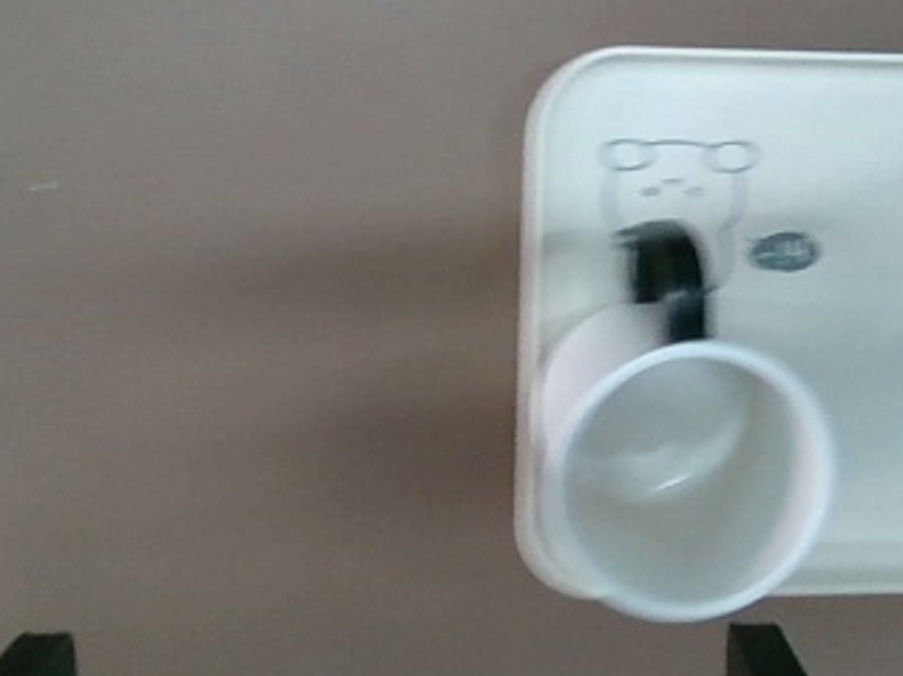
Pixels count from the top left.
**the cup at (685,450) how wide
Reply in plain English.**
In reality, the cup at (685,450) is 98 millimetres wide.

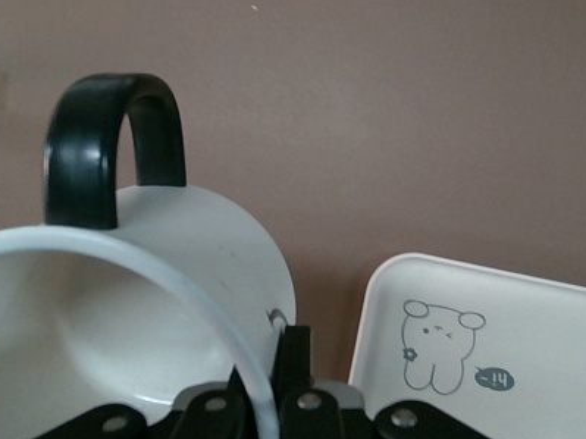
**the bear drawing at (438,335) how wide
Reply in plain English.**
In reality, the bear drawing at (438,335) is 49 millimetres wide.

